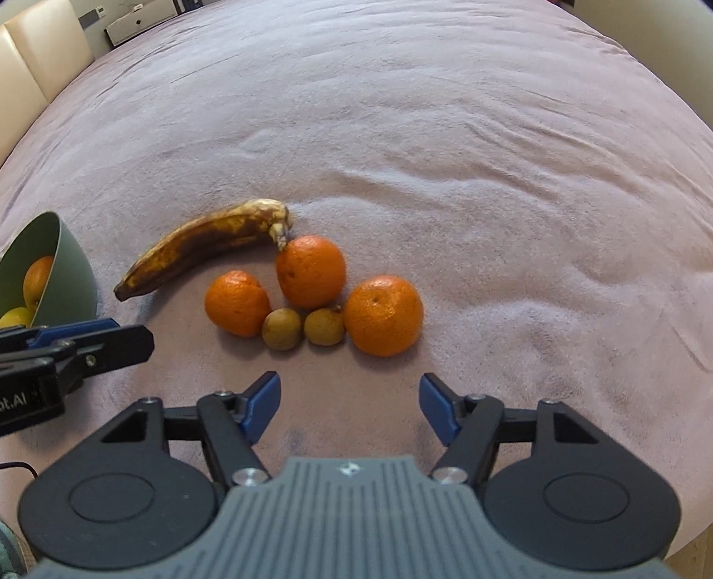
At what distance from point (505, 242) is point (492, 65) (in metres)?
0.324

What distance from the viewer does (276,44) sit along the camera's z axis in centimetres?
49.7

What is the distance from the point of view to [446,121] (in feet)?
0.995

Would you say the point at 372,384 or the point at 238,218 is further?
the point at 238,218

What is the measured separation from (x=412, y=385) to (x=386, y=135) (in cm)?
23.2

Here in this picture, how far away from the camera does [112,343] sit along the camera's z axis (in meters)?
0.115

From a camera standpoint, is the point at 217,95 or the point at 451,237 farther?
the point at 217,95

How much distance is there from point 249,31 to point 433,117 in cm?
60.0

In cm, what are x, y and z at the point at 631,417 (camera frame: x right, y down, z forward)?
(18.4, 8.3, 15.9)

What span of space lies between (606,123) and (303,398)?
44.9 cm

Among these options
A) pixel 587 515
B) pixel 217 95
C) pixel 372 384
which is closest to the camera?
pixel 587 515

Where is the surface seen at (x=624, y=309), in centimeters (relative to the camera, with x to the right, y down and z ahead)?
(19.9, 1.3, 19.4)

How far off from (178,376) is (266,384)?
14.1 centimetres

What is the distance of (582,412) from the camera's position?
0.168 m

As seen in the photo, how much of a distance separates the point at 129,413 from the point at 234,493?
0.141ft

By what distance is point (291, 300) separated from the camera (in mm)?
208

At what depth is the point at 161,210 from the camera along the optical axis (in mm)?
300

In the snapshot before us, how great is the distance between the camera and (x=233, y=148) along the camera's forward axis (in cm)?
33.1

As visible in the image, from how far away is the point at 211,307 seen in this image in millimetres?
208

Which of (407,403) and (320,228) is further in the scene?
(320,228)

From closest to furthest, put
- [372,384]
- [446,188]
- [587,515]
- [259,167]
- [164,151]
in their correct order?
[587,515] → [372,384] → [446,188] → [259,167] → [164,151]

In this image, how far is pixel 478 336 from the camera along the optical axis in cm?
20.1

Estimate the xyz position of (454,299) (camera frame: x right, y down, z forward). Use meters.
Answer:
(0.064, 0.006, 0.216)
